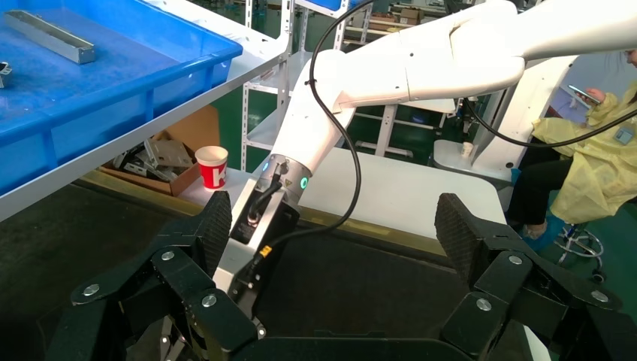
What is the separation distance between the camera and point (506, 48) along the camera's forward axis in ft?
1.122
